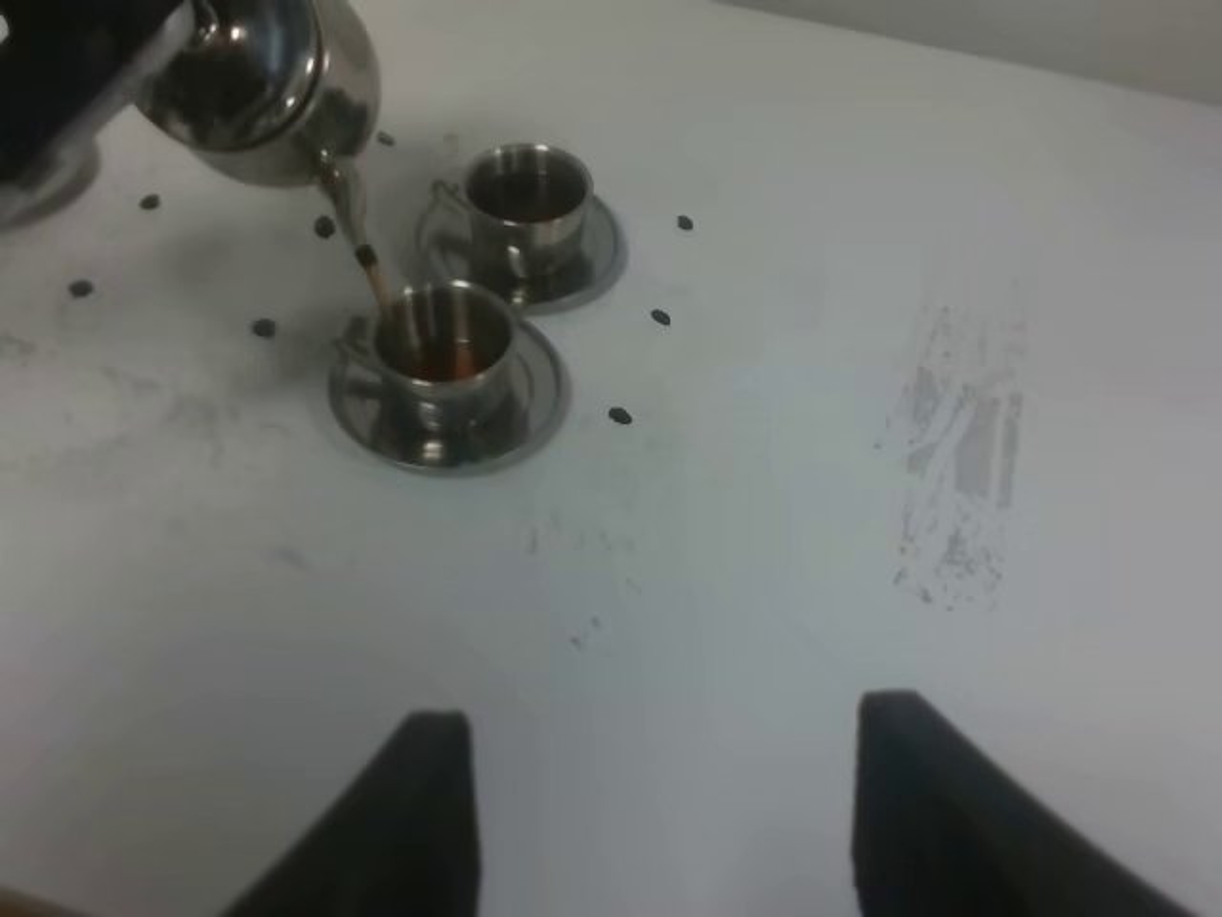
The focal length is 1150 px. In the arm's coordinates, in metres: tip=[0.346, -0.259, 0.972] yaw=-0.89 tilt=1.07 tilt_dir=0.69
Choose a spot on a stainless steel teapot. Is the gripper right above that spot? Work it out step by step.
Stainless steel teapot: pixel (260, 75)
Spot straight below the gripper: below the image
Error right in the image: about -0.112 m
Error up in the image: about 0.264 m
Image right, in the arm's axes = (cos(yaw), sin(yaw)) = (cos(-0.89), sin(-0.89)) = (0.629, -0.777)
Image up, in the arm's axes = (-sin(yaw), cos(yaw)) = (0.777, 0.629)
Move = error right * image right + error up * image up = -0.112 * (0.629, -0.777) + 0.264 * (0.777, 0.629) = (0.135, 0.253) m
New position = tip + move = (0.346, -0.259) + (0.135, 0.253) = (0.481, -0.006) m
Length of the move = sqrt(0.135^2 + 0.253^2) = 0.287 m
Lined up (within 0.02 m)? 0.287 >= 0.02, so no
